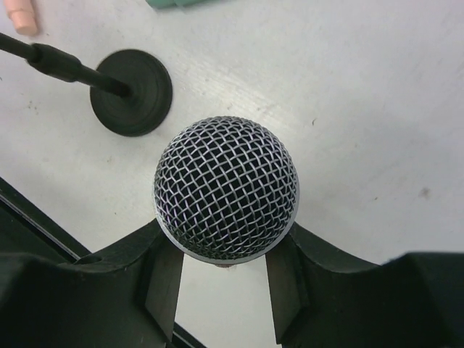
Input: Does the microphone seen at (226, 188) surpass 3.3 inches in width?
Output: no
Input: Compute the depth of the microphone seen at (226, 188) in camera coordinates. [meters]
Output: 0.089 meters
